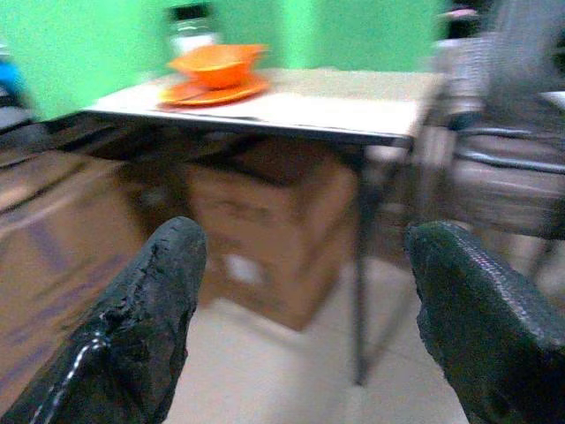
Depth reading at point (553, 208)? Tell me briefly.
Roughly 32.7 inches.

Point (55, 331) further away than point (267, 312)? True or false?
False

Report the depth value at point (263, 281). Tell me briefly.
Estimated at 38.5 inches.

Estimate the camera's range to point (121, 210). Tell me briefly.
About 36.4 inches.

Estimate the real-world distance between point (267, 312) and point (278, 393). Tell me briefly.
roughly 9.3 inches

